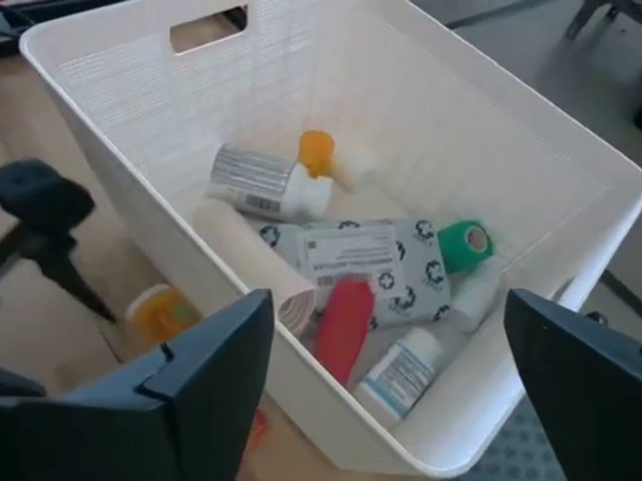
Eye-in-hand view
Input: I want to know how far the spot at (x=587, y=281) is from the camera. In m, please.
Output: 0.246
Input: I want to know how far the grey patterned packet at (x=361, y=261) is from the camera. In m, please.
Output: 0.430
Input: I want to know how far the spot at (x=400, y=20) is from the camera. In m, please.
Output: 0.405
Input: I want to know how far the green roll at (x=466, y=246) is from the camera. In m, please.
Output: 0.429
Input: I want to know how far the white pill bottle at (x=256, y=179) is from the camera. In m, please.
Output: 0.430
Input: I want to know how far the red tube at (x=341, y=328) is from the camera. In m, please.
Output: 0.384
